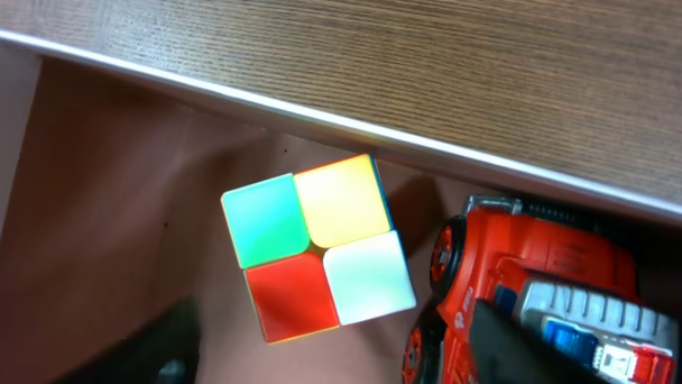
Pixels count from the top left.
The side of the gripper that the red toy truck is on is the right.
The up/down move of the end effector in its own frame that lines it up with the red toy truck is 0.9 cm up.
